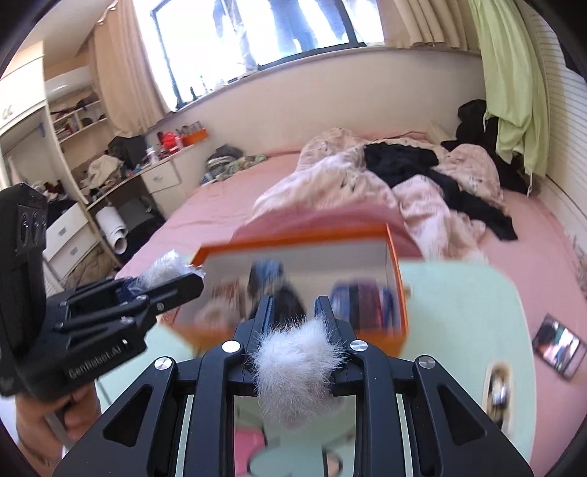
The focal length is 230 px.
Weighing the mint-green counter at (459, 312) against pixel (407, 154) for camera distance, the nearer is the mint-green counter at (459, 312).
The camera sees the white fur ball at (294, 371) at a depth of 2.7 inches.
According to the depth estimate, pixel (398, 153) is 27.3 inches from the camera.
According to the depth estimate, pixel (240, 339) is 3.3 inches from the camera.
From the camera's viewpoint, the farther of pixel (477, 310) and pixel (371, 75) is pixel (371, 75).
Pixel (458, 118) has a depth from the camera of 33.1 inches.
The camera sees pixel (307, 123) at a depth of 46.5 inches.
